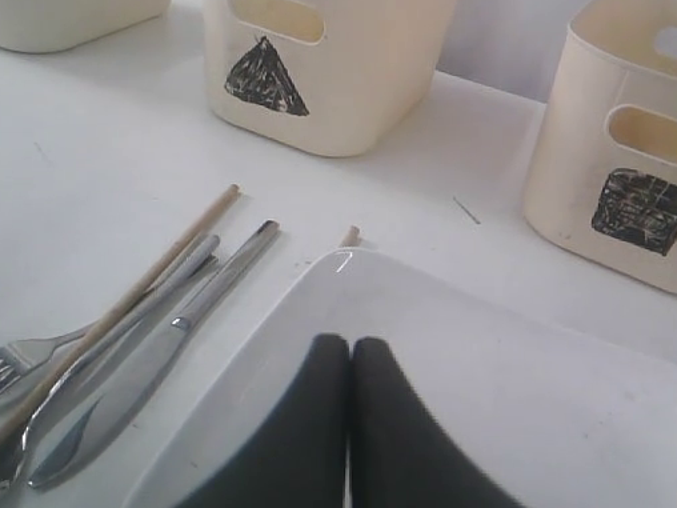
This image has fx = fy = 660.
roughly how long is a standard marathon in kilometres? about 42 km
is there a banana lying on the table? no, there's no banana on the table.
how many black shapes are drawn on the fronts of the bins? two
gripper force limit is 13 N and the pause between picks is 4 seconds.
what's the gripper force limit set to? the gripper force limit is 13 N.
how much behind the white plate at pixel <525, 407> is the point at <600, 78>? 55 millimeters
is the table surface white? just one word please yes
